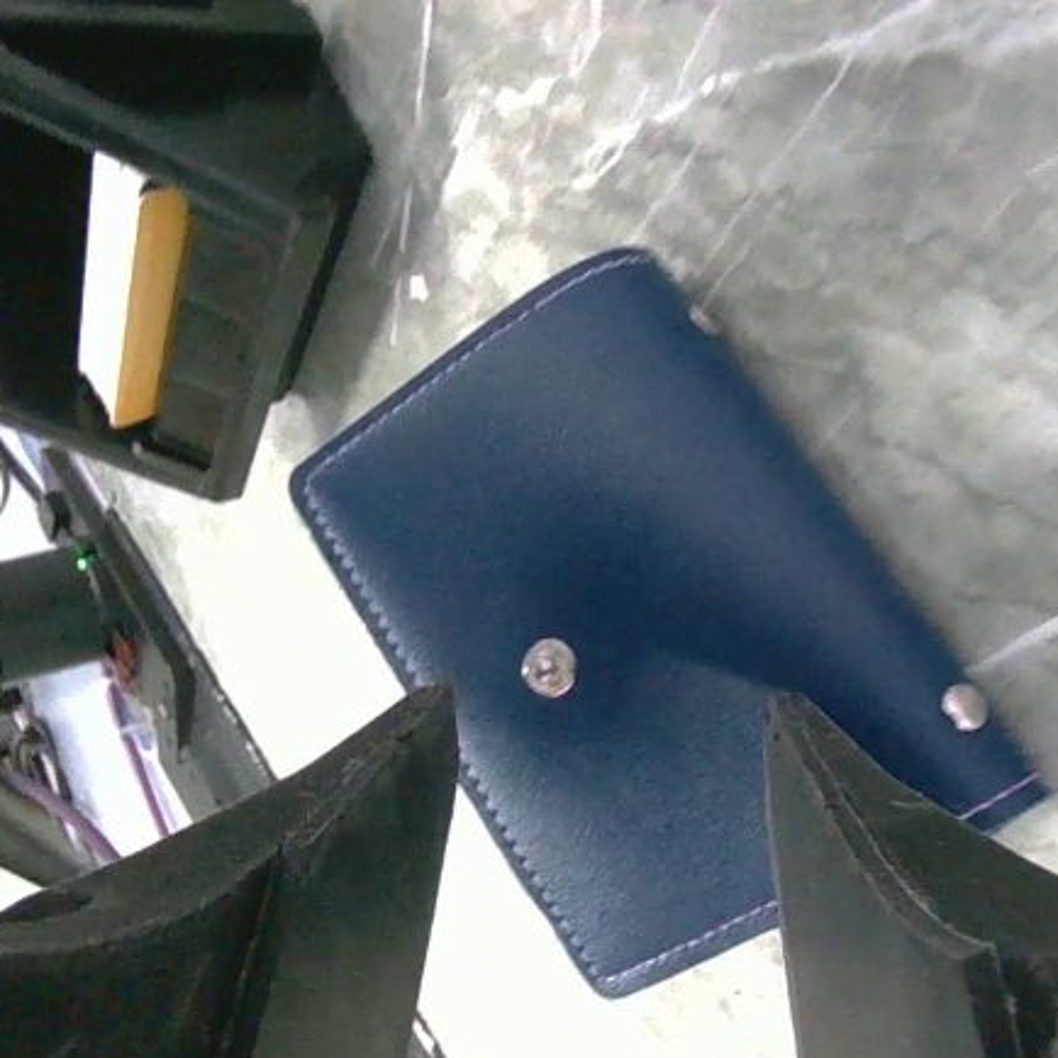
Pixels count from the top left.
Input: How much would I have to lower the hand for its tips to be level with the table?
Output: 4.7 cm
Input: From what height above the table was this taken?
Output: 12.8 cm
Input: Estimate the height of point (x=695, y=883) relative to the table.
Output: 3.6 cm
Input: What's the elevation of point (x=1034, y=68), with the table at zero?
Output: 0.0 cm
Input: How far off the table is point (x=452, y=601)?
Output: 4.9 cm
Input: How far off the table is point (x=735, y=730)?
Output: 2.8 cm
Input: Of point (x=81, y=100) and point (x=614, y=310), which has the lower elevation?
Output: point (x=614, y=310)
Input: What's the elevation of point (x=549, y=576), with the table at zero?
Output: 3.8 cm
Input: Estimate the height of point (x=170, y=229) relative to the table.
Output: 4.7 cm
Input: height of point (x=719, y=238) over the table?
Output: 0.0 cm
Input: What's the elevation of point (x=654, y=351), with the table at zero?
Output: 2.0 cm
